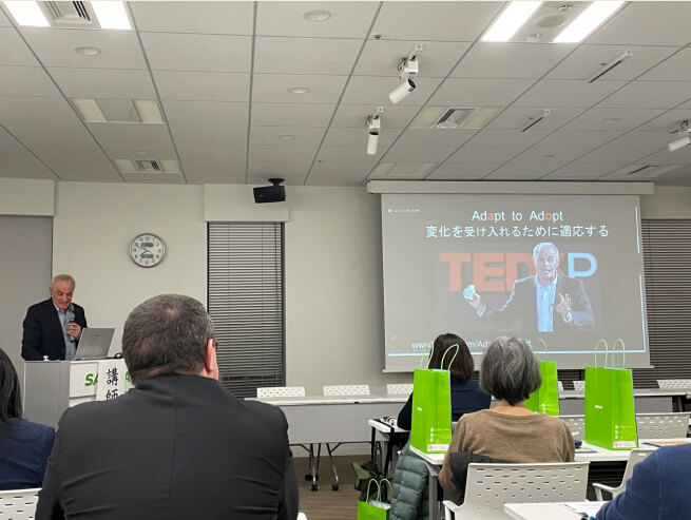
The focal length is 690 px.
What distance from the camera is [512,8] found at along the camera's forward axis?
13.1ft

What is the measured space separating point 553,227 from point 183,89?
517 centimetres

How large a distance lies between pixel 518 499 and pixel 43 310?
15.3ft

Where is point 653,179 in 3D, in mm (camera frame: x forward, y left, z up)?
(8672, -3852, 1003)

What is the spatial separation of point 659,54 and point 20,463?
14.8ft

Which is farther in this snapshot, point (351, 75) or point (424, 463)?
point (351, 75)

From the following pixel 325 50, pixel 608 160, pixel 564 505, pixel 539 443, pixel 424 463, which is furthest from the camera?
pixel 608 160

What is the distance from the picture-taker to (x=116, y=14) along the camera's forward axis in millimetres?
3975

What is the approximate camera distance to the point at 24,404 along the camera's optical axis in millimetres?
4988

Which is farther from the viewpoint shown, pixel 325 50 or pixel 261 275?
pixel 261 275

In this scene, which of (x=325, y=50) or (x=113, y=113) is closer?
(x=325, y=50)

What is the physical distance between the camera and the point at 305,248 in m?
8.60

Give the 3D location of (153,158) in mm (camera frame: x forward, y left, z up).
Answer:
(7191, 1991, 1050)

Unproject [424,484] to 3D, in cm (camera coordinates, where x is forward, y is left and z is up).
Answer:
(344, -39, -111)

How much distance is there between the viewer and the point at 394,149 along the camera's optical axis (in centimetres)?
700

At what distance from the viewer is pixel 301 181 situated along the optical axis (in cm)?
845

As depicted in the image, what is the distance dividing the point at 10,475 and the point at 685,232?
29.6 ft

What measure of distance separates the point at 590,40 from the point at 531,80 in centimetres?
73

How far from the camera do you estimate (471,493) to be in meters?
2.74

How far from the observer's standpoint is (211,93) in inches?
209

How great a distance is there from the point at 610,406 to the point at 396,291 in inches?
184

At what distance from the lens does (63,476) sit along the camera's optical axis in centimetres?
133

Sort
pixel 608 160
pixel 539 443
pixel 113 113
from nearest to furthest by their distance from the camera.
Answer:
pixel 539 443 < pixel 113 113 < pixel 608 160
